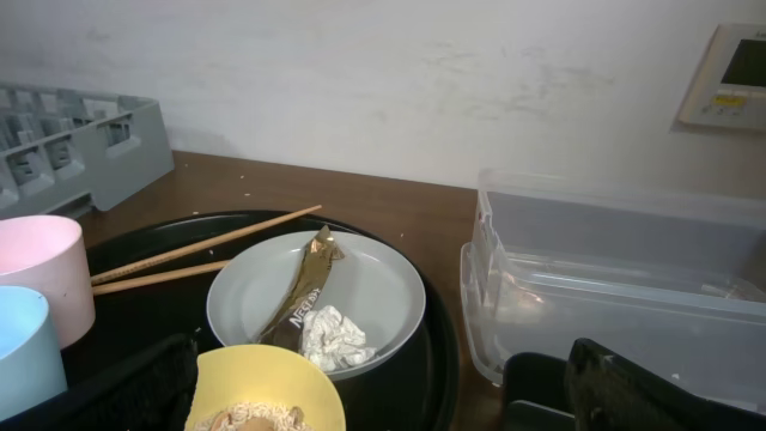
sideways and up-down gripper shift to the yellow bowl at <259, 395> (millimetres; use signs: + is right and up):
-78, -137
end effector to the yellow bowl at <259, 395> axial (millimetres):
104
